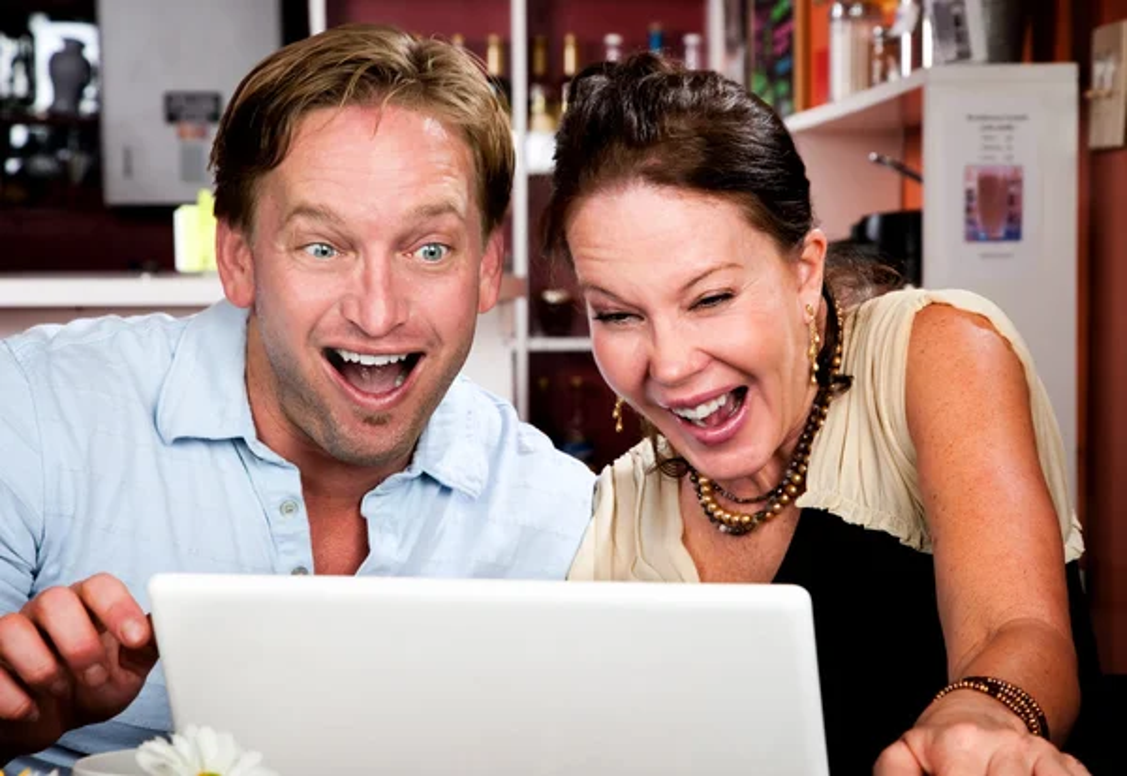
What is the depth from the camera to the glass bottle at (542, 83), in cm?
575.8
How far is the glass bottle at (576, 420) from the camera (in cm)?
587.1
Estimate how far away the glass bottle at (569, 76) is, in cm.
581.6
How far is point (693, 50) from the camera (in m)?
5.934
